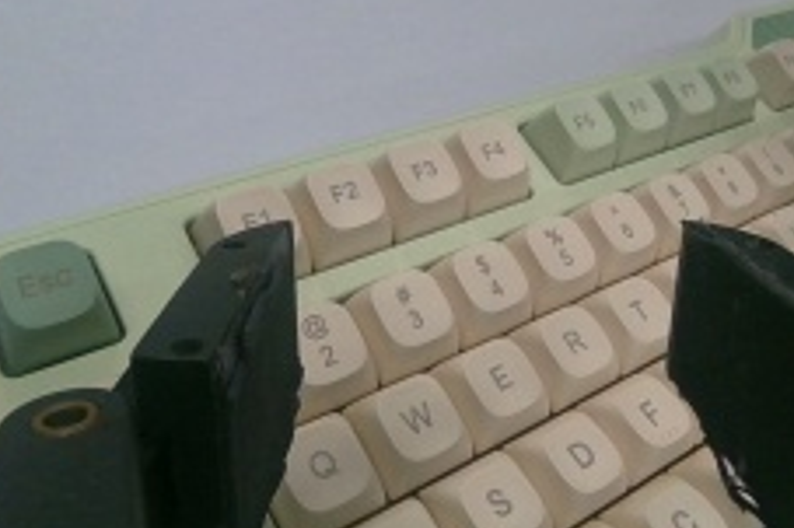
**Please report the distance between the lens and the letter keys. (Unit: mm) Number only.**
136

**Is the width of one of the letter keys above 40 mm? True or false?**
False.

